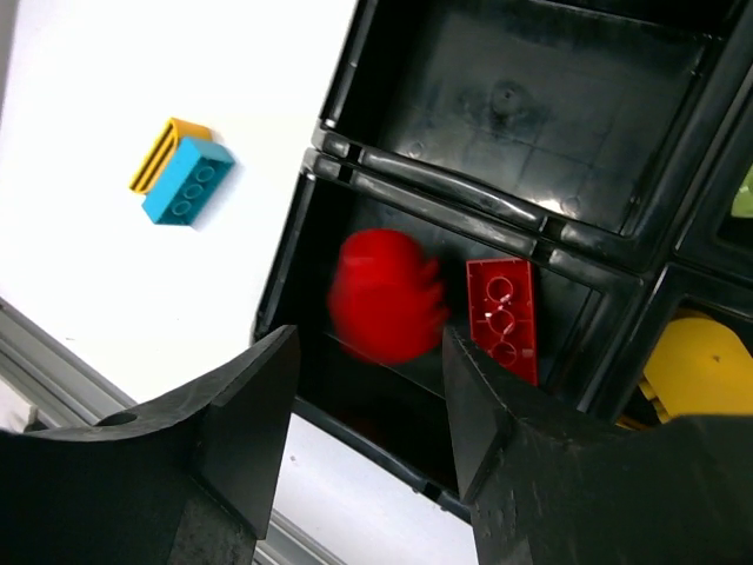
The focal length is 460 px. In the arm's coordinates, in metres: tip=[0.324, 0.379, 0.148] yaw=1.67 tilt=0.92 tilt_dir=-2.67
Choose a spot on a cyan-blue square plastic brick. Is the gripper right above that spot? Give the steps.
Cyan-blue square plastic brick: at (200, 164)
Spot straight below the gripper: (470, 306)
Error right in the image ≈ -0.176 m
Error up in the image ≈ 0.089 m
Image right, in the arm's axes = (cos(yaw), sin(yaw)) = (cos(1.67), sin(1.67)) = (-0.099, 0.995)
Image up, in the arm's axes = (-sin(yaw), cos(yaw)) = (-0.995, -0.099)
Move = error right × image right + error up × image up = -0.176 × (-0.099, 0.995) + 0.089 × (-0.995, -0.099) = (-0.071, -0.184) m
Target = tip + move = (0.324, 0.379) + (-0.071, -0.184) = (0.253, 0.195) m
Length of the move = √((-0.071)² + (-0.184)²) = 0.197 m
Lined up (within 0.02 m)? 0.197 ≥ 0.02, so no
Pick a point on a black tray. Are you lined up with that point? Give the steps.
Black tray: at (562, 118)
Spot straight below the gripper: (470, 306)
Error right in the image ≈ 0.047 m
Error up in the image ≈ 0.098 m
Image right, in the arm's axes = (cos(yaw), sin(yaw)) = (cos(1.67), sin(1.67)) = (-0.099, 0.995)
Image up, in the arm's axes = (-sin(yaw), cos(yaw)) = (-0.995, -0.099)
Move = error right × image right + error up × image up = 0.047 × (-0.099, 0.995) + 0.098 × (-0.995, -0.099) = (-0.102, 0.037) m
Target = tip + move = (0.324, 0.379) + (-0.102, 0.037) = (0.222, 0.416) m
Length of the move = √((-0.102)² + 0.037²) = 0.109 m
Lined up (within 0.02 m)? 0.109 ≥ 0.02, so no
